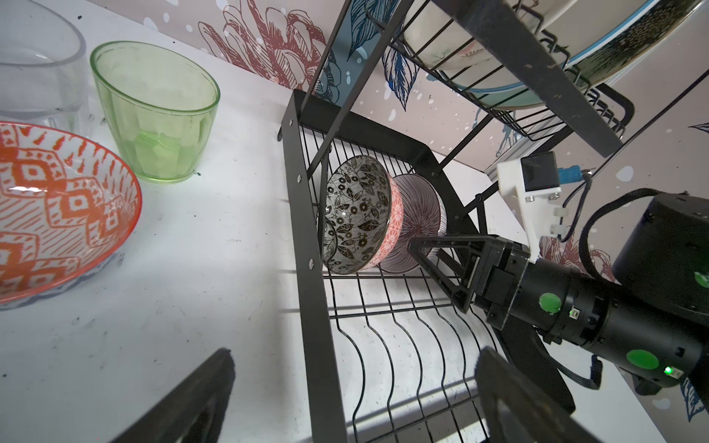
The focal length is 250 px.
In the approach direction, what's the distance between the fingertips and the orange floral bowl at x=70, y=189, in cm? Answer in a sentence.

Only counting the approach direction, the orange floral bowl at x=70, y=189 is forward of the fingertip plane by 11.6 centimetres.

The gripper tips — how far from the dish rack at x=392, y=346, in cm? Answer in a sentence.

The distance from the fingertips to the dish rack is 19.8 centimetres.

What up/down adjustment of the end effector, in its own frame, centers it on the orange floral bowl at x=70, y=189, in cm? Answer in a sentence.

In the wrist camera image, the vertical offset of the orange floral bowl at x=70, y=189 from the gripper's pointing line is 2.0 centimetres up.

Before grasping the orange floral bowl at x=70, y=189, does the gripper need to go left?

yes

